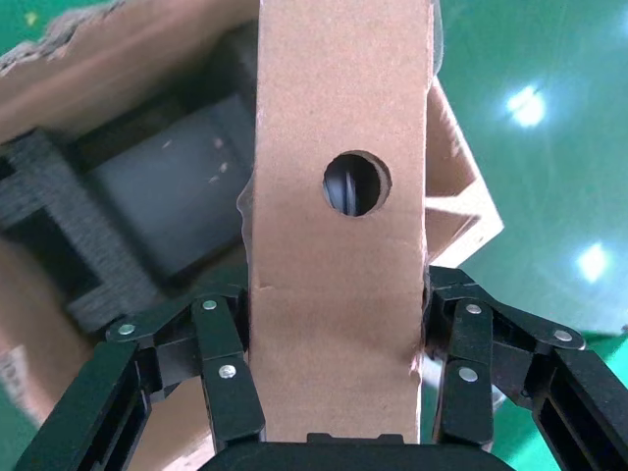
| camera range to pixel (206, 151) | 57.3 cm |
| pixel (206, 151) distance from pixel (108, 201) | 14.0 cm |
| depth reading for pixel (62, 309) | 44.3 cm |
